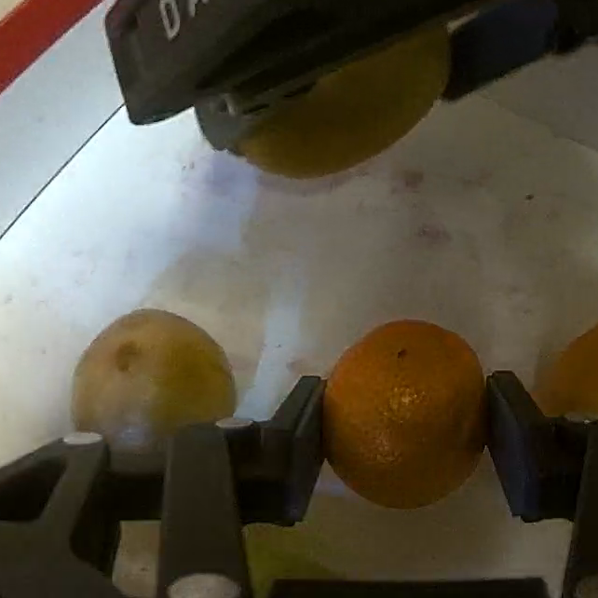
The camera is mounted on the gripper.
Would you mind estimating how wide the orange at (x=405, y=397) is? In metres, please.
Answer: 0.03 m.
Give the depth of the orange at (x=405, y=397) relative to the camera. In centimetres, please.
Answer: 12 cm.
